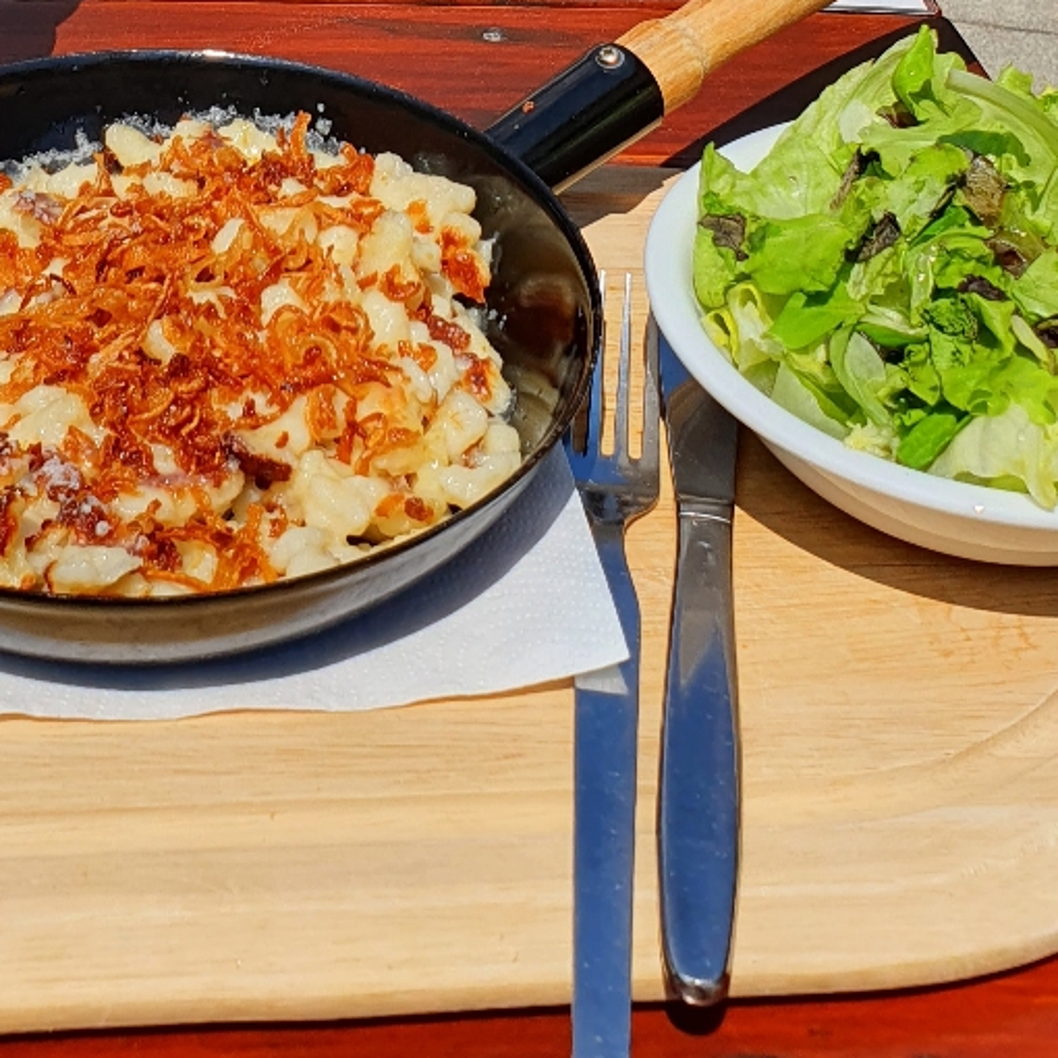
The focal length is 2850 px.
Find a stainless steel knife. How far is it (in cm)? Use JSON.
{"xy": [702, 702], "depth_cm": 60.8}
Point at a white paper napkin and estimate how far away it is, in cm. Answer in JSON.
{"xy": [335, 669], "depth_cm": 62.0}
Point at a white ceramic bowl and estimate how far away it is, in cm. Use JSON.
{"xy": [984, 505], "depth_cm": 62.2}
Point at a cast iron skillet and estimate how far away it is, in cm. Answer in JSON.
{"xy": [370, 121], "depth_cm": 74.7}
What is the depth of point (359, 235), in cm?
70.8
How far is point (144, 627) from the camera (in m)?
0.580
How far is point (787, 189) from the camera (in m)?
0.703
